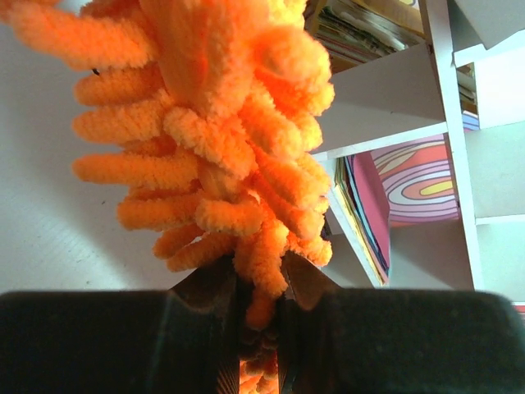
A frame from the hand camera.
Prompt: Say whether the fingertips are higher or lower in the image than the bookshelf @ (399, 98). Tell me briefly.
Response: In the image, the fingertips appear lower than the bookshelf @ (399, 98).

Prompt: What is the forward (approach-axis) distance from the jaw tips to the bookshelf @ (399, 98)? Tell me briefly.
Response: Measured along the approach axis, the fingertips are short of the bookshelf @ (399, 98) by 18.1 cm.

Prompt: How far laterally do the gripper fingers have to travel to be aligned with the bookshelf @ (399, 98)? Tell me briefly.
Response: Laterally, the bookshelf @ (399, 98) lies away from the gripper tips by 13.1 cm to the right.

